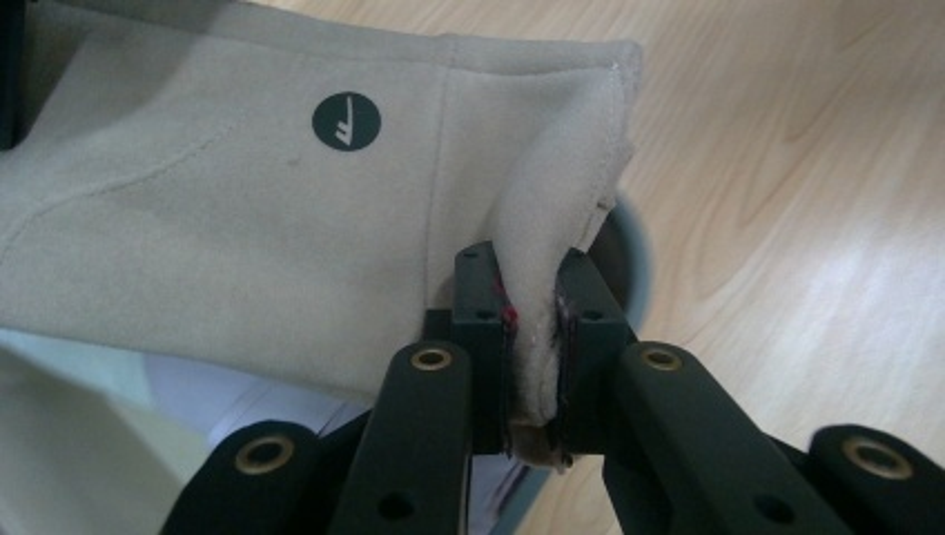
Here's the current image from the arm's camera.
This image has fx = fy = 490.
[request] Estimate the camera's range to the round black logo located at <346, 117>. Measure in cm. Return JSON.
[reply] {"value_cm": 14}
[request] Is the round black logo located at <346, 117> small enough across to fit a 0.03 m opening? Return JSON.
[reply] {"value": true}
